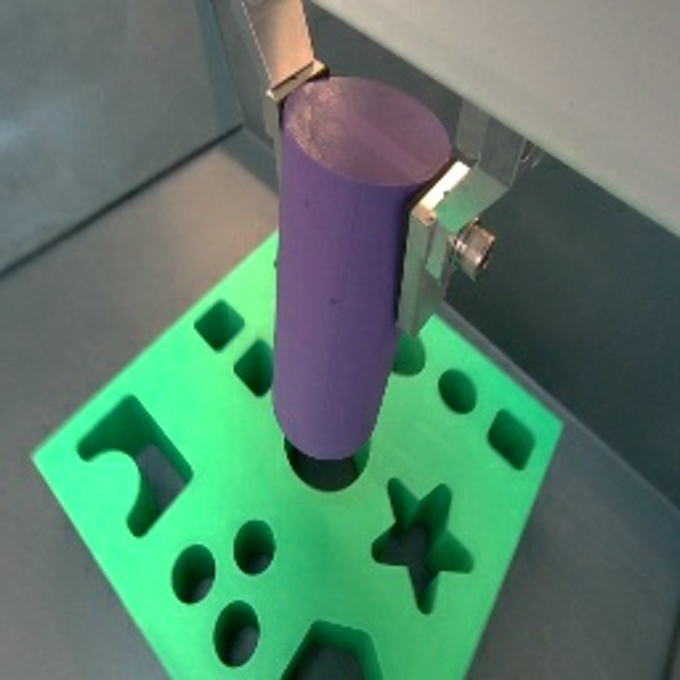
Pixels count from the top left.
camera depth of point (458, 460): 25.1 cm.
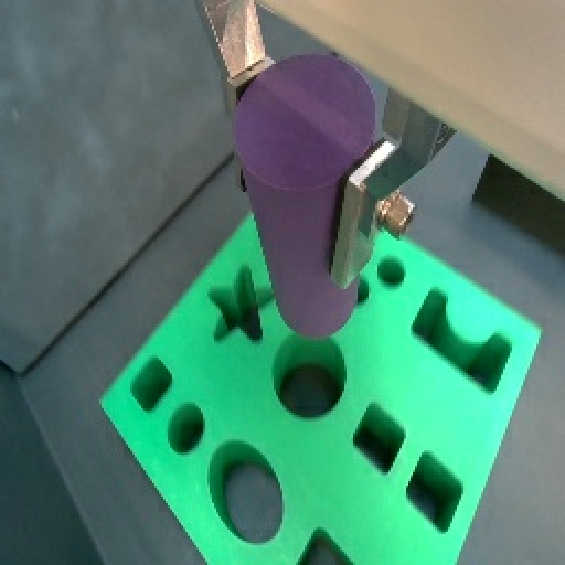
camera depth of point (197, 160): 40.0 cm.
